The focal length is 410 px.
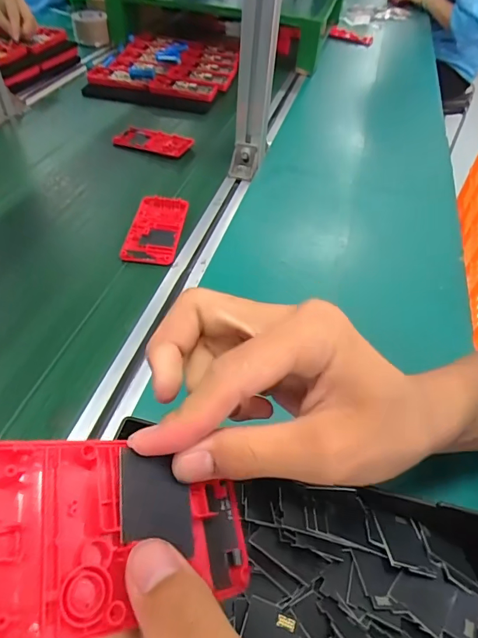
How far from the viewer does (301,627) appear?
224 mm

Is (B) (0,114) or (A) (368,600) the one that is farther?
(B) (0,114)

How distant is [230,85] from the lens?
0.824 metres

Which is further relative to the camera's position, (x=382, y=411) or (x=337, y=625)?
(x=337, y=625)

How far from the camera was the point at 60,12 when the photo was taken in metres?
1.084

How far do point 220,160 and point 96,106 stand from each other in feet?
1.077

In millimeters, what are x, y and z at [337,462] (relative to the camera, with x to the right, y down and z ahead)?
(40, 58, 166)

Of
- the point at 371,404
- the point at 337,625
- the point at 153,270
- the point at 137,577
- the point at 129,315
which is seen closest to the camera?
the point at 137,577

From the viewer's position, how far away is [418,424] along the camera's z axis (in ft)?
0.614

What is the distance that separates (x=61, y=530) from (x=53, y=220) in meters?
0.578

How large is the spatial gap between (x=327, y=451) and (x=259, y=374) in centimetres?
4.2

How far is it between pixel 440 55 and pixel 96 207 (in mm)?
1568

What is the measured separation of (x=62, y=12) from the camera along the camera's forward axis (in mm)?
1085

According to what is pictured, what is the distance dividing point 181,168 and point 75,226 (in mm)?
186

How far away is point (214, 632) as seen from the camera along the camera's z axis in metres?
0.117

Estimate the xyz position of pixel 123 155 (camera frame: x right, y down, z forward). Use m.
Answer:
(-0.178, -0.253, 0.632)

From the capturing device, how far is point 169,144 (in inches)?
26.01

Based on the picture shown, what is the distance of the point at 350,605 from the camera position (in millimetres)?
232

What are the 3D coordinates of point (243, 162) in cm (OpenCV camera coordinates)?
(0.7, -23.8, 62.3)

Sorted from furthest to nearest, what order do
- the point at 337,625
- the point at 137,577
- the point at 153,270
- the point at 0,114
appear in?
1. the point at 0,114
2. the point at 153,270
3. the point at 337,625
4. the point at 137,577

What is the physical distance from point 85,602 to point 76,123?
886 mm

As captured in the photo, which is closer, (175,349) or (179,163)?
(175,349)

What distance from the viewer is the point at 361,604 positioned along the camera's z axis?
0.232m
